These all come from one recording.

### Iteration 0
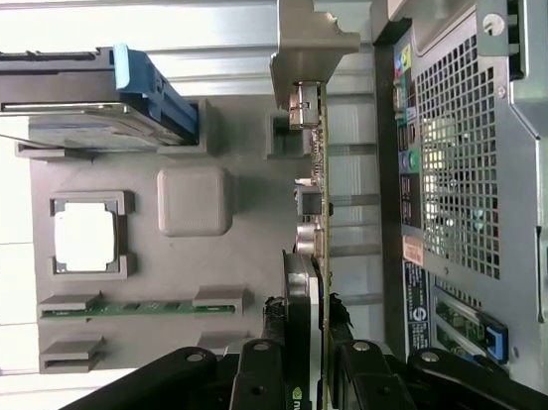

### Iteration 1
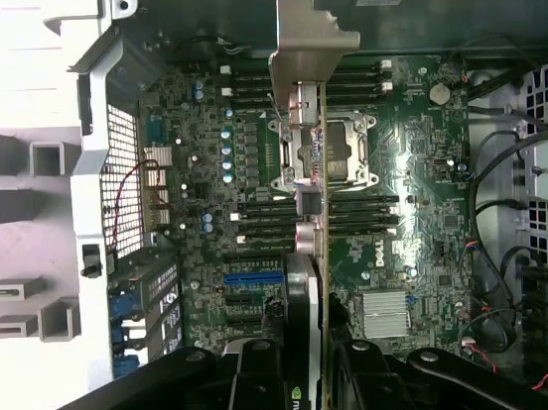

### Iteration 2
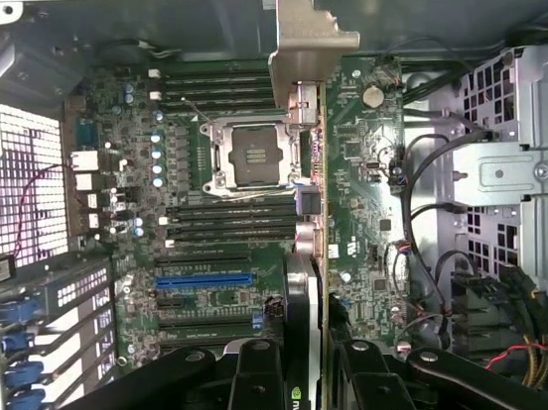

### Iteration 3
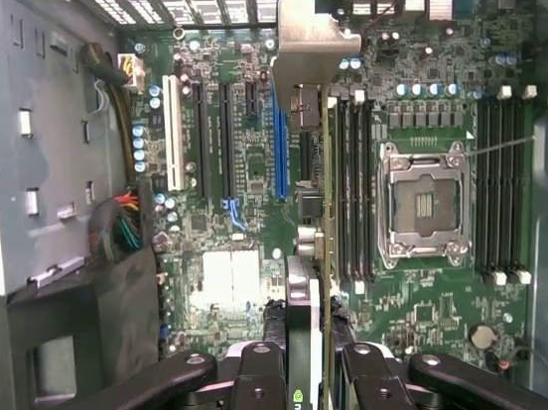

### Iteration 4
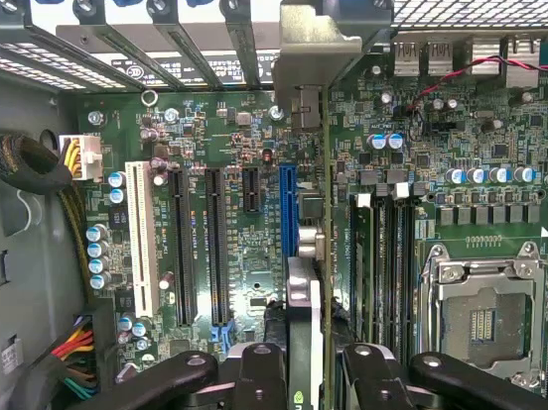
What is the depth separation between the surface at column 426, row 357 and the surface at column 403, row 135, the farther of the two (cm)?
Approximately 17.7 centimeters
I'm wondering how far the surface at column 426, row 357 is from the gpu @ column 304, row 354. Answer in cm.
Approximately 4.4 centimeters
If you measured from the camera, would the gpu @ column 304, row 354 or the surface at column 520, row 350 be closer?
The gpu @ column 304, row 354
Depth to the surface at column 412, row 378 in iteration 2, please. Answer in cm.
Approximately 9.7 centimeters
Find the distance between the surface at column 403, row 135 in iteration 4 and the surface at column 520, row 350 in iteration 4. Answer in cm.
Approximately 19.3 centimeters
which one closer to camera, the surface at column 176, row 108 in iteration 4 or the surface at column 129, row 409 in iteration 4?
The surface at column 129, row 409 in iteration 4
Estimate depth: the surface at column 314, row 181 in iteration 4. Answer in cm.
Approximately 28.0 centimeters
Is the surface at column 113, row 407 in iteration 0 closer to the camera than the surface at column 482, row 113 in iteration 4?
Yes
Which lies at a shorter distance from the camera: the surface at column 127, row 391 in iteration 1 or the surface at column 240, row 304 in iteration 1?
The surface at column 127, row 391 in iteration 1
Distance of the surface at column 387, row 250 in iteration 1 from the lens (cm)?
Approximately 37.6 centimeters
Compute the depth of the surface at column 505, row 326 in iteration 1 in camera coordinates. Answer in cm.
Approximately 36.3 centimeters
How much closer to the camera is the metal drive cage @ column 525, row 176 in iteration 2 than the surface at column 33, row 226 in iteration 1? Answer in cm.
9.6 centimeters
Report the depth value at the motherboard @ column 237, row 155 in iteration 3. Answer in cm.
Approximately 30.9 centimeters
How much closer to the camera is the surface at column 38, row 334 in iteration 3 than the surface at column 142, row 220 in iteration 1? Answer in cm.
15.7 centimeters
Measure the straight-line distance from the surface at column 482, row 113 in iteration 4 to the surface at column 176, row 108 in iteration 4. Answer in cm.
Approximately 21.9 centimeters
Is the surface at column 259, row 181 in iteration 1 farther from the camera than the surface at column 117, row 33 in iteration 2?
Yes
